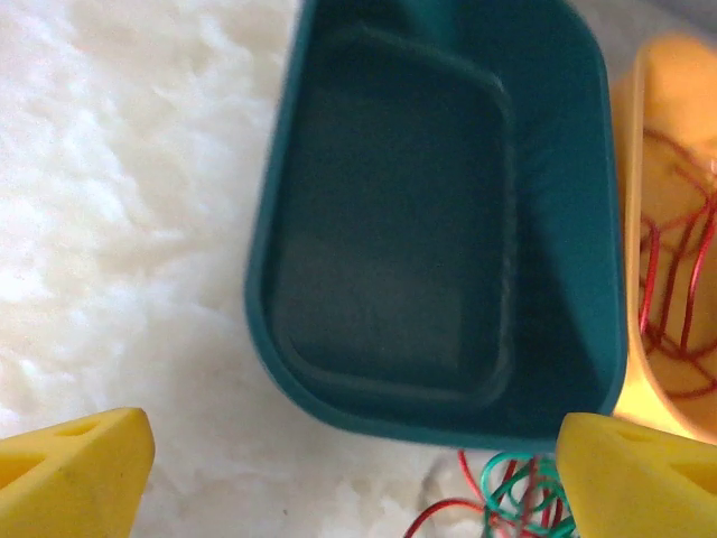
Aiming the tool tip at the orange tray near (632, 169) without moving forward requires 6in to the right and 1in up.
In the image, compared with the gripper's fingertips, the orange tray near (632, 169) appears higher.
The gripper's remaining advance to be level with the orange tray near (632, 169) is 6in.
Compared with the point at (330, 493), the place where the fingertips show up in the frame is higher.
